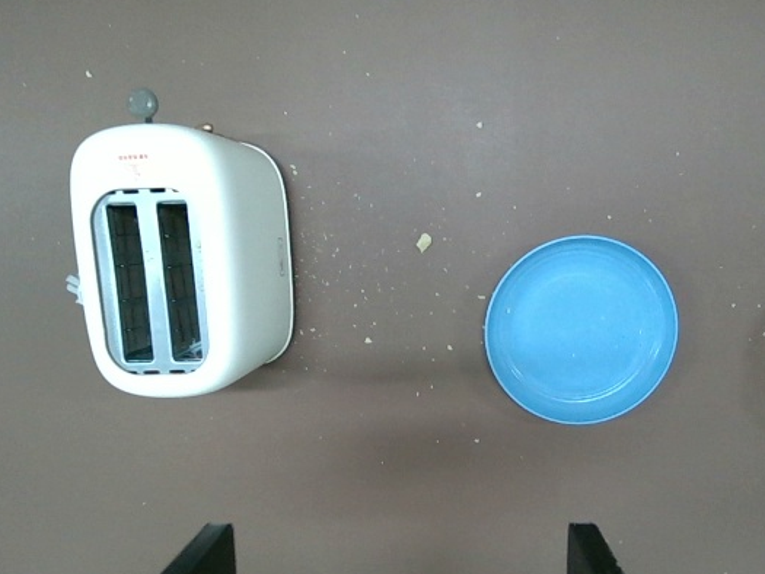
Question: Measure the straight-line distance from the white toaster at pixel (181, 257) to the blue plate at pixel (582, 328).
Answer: 0.394m

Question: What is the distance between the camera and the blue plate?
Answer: 0.598m

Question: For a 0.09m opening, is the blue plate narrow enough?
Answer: no

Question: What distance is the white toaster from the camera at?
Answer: 0.479m

